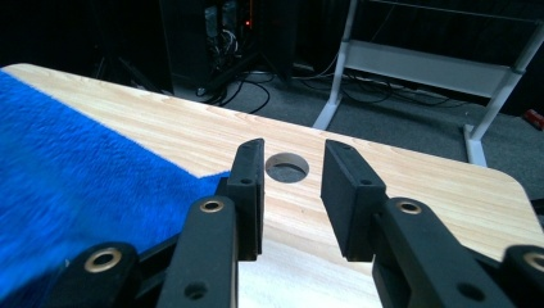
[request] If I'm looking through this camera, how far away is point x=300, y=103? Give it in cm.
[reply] 165.3
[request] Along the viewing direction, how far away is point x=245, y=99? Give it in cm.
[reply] 166.7
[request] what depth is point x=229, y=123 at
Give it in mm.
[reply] 379
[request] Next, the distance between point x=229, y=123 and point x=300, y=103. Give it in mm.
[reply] 1320
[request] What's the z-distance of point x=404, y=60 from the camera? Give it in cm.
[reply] 134.0
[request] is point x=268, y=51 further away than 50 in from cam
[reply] Yes.
